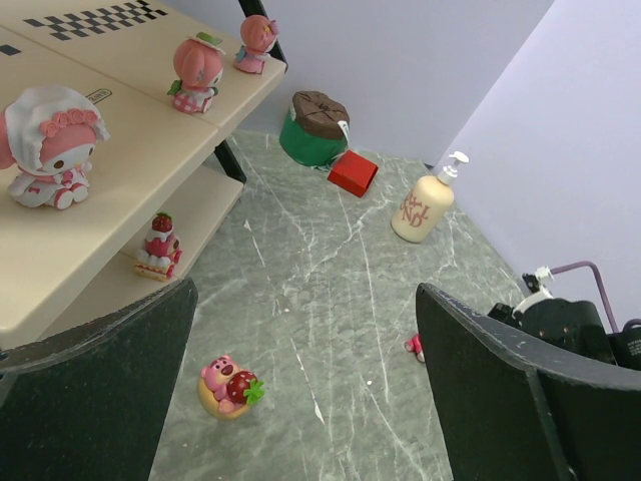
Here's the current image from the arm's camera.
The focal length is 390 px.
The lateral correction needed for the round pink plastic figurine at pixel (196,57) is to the left.
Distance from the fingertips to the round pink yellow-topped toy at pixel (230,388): 27 centimeters.
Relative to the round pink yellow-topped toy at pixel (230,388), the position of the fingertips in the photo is higher.
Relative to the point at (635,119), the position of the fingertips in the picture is lower.
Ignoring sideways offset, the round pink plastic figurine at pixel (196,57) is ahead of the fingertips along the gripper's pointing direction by 22 centimeters.
